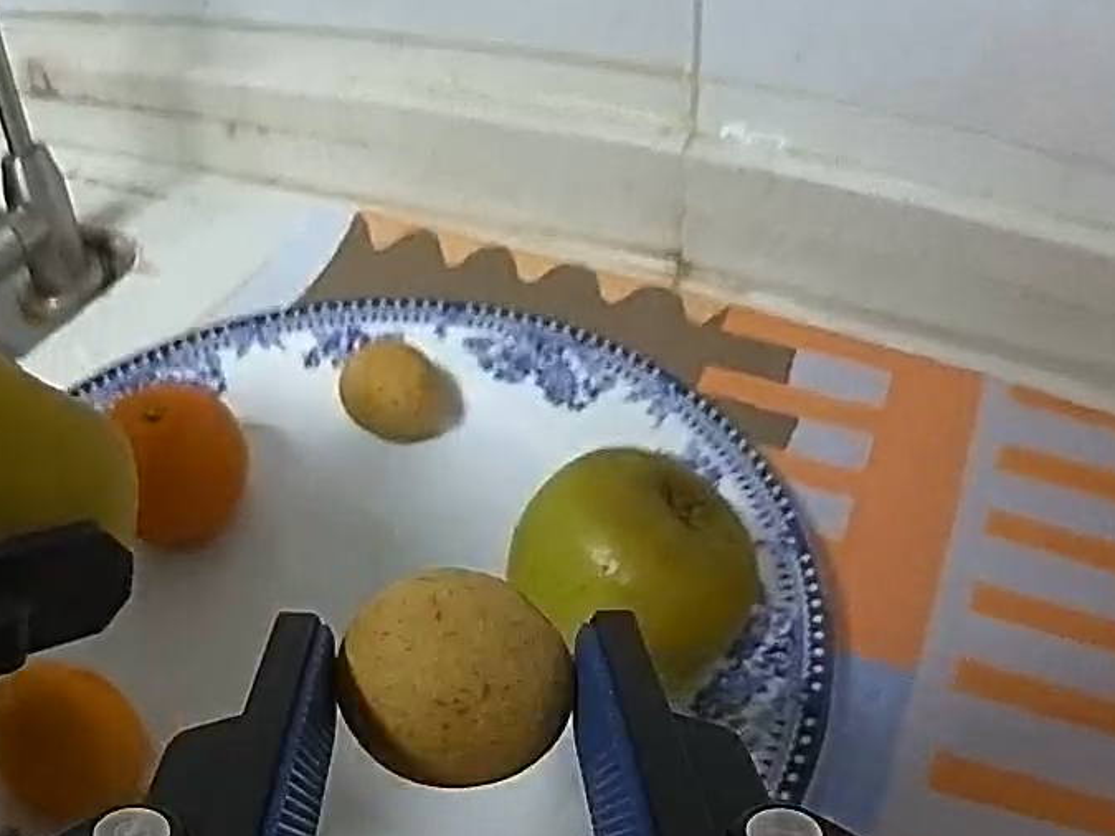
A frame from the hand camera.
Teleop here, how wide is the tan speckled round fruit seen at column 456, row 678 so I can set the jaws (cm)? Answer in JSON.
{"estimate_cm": 2.6}
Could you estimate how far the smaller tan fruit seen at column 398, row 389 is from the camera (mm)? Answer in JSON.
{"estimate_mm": 263}
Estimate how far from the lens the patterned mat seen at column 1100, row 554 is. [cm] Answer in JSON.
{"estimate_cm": 21.7}
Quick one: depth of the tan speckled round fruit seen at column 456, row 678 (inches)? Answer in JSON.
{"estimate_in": 4.1}
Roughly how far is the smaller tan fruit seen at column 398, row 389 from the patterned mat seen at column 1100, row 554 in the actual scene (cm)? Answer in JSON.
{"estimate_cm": 18.8}
